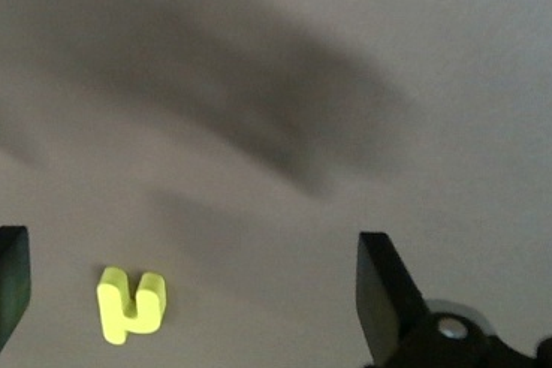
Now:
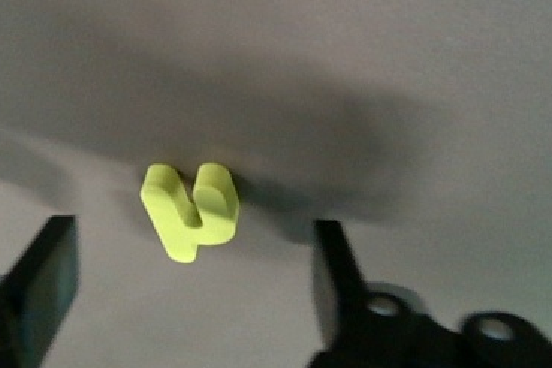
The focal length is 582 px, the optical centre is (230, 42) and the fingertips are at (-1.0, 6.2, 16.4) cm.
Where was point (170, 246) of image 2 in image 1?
[107, 330]
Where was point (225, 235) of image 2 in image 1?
[152, 326]
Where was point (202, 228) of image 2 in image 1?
[136, 319]
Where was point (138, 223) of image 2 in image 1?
[85, 306]
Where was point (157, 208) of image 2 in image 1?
[105, 298]
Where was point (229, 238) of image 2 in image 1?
[155, 328]
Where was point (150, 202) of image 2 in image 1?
[101, 293]
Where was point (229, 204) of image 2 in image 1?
[161, 303]
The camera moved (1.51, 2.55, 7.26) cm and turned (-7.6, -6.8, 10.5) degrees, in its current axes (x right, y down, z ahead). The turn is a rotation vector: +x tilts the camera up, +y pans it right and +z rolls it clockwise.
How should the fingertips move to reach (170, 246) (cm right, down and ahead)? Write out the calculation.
In image 1: (107, 330)
Lens distortion: small
With the camera's turn undone = (107, 330) rotated by (7.6, 6.8, -10.5) degrees = (226, 247)
Disparity in x = 226 - 170 = 56 px
Pixels from centre = 226 - 230 = -4 px
Depth = (focal length * move right - pixels from centre * move ahead) / disparity = (582 * 1.51 - (-4) * 7.26) / 56 = (878.82 - (-29.04)) / 56 = 907.86 / 56 = 16.2 cm
Right of the camera = (x - centre x) * depth / focal length = (170 - 230) * 16.2 / 582 = -1.7 cm
Down from the camera = (y - centre y) * depth / focal length = (246 - 42) * 16.2 / 582 = 5.7 cm
Offset = (right, down, depth) - fingertips = (-1.7, 5.7, 16.2) - (-1.0, 6.2, 16.4) = (-0.7, -0.5, -0.2) cm
Would the fingertips close on that exact spot? yes
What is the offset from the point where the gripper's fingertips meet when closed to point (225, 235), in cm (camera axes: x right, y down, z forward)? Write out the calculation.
In image 1: (152, 326)
Lens distortion: small
With the camera's turn undone = (152, 326) rotated by (7.6, 6.8, -10.5) degrees = (267, 238)
Disparity in x = 267 - 225 = 42 px
Pixels from centre = 267 - 230 = 37 px
Depth = (focal length * move right - pixels from centre * move ahead) / disparity = (582 * 1.51 - 37 * 7.26) / 42 = (878.82 - 268.62) / 42 = 610.2 / 42 = 14.5 cm
Right of the camera = (x - centre x) * depth / focal length = (225 - 230) * 14.5 / 582 = -0.1 cm
Down from the camera = (y - centre y) * depth / focal length = (235 - 42) * 14.5 / 582 = 4.8 cm
Offset = (right, down, depth) - fingertips = (-0.1, 4.8, 14.5) - (-1.0, 6.2, 16.4) = (0.9, -1.4, -1.9) cm
Would the fingertips close on that exact spot? maybe
